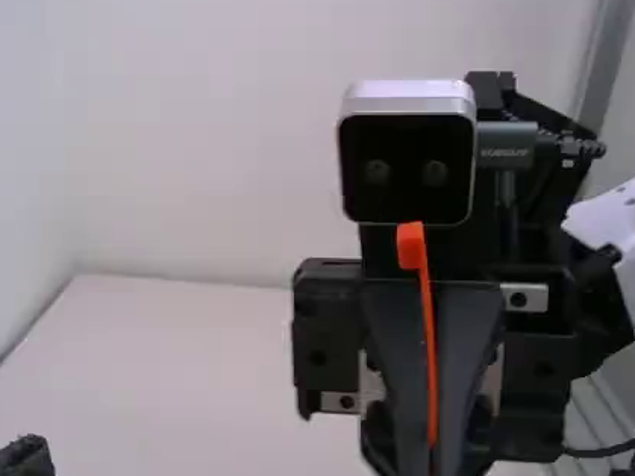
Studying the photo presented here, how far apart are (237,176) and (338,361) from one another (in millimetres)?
766

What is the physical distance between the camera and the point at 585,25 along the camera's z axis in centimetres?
84.8

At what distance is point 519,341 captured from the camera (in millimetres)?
209

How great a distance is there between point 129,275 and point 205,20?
439mm

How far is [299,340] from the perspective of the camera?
8.47 inches

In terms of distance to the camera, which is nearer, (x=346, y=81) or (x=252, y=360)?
(x=252, y=360)

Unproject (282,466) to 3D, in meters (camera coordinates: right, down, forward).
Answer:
(-0.038, 0.250, 0.643)

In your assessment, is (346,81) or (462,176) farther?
(346,81)

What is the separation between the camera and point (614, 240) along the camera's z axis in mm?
312

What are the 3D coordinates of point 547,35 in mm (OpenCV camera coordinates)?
(338, -297, 855)

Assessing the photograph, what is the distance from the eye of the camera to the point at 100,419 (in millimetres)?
692

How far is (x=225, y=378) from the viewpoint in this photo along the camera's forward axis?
78.0 cm

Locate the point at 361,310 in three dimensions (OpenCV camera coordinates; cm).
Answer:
(1.5, 2.4, 19.6)

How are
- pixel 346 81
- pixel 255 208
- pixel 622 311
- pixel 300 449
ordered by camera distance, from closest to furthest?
pixel 622 311, pixel 300 449, pixel 346 81, pixel 255 208

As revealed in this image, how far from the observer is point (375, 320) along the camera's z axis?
184 mm

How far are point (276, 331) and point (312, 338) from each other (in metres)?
0.692

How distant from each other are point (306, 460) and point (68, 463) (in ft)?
0.825

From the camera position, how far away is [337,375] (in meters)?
0.218

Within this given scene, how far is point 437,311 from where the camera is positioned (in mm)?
185

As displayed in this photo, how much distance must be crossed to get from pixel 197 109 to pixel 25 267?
13.30 inches

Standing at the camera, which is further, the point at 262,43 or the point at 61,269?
the point at 61,269

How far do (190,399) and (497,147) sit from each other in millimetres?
631

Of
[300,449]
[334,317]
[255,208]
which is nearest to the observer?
[334,317]
